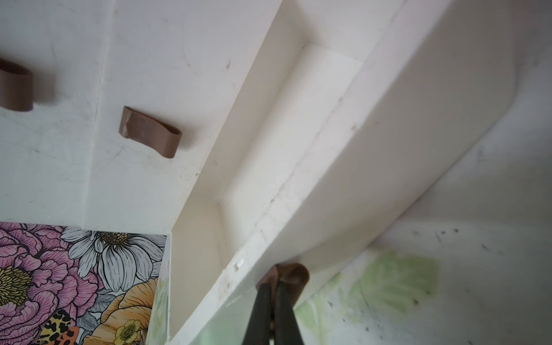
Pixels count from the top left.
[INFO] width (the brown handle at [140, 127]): 1.8 cm
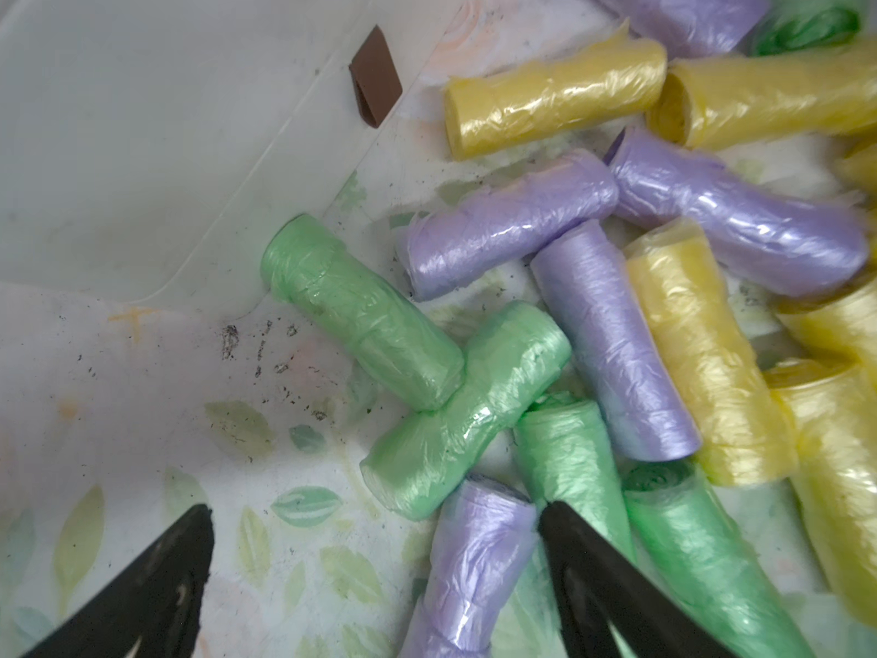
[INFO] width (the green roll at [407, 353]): 3.5 cm
